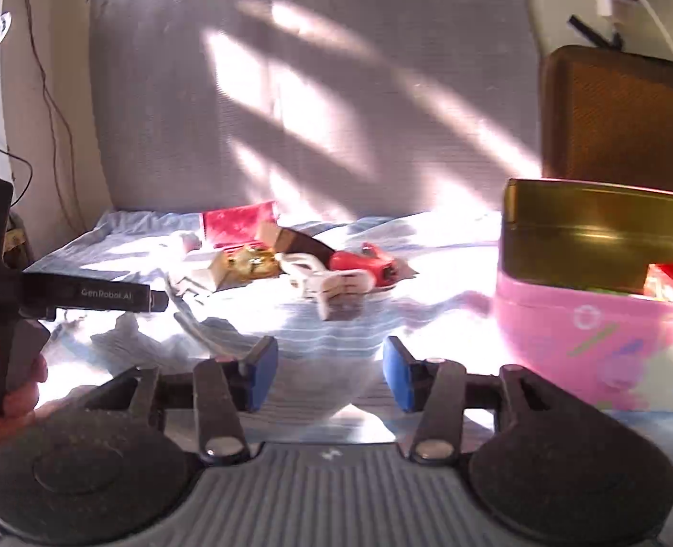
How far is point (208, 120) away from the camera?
17.90 inches

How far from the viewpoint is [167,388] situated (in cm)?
8.0

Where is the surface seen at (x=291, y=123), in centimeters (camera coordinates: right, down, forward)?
(-5.9, -19.7, 43.1)

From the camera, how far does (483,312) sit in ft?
0.773

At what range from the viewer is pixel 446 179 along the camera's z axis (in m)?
0.418

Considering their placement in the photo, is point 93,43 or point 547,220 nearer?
point 547,220

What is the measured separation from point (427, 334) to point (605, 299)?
12.2 centimetres

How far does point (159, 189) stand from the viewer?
0.531 metres

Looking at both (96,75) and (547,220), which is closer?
(547,220)

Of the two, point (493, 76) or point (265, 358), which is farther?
point (493, 76)

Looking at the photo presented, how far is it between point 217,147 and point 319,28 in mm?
225

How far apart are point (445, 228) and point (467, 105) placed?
15.7 cm

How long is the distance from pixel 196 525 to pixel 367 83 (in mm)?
445

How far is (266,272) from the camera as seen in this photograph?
32.9cm

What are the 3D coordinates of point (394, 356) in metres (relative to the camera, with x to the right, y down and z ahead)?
(0.019, 0.027, 0.112)

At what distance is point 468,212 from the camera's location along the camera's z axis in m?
0.429

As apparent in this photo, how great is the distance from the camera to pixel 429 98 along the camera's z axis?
1.247 ft

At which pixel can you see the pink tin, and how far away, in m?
(591, 331), 0.124 m
